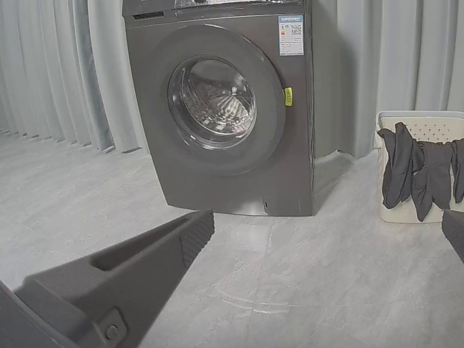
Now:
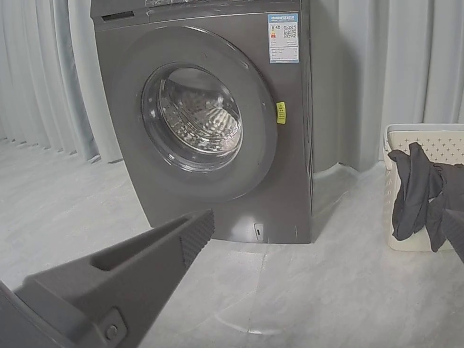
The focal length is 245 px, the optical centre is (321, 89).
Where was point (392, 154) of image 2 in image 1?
[381, 132]
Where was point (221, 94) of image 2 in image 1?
[235, 85]
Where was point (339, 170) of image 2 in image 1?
[338, 156]
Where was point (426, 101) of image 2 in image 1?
[416, 93]
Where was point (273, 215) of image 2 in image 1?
[279, 190]
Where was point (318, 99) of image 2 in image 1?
[319, 90]
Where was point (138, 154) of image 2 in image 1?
[162, 135]
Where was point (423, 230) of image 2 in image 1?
[410, 200]
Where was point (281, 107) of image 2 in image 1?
[288, 92]
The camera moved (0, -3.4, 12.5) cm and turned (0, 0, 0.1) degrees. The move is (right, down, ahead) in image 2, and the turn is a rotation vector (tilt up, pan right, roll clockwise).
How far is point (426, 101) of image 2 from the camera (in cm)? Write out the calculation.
Match in image 1: (416, 93)
Lens distortion: too large to triangulate
Estimated depth ~ 104.9 cm
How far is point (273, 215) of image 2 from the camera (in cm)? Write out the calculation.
Match in image 1: (279, 190)
Lens distortion: too large to triangulate
Estimated depth ~ 67.1 cm
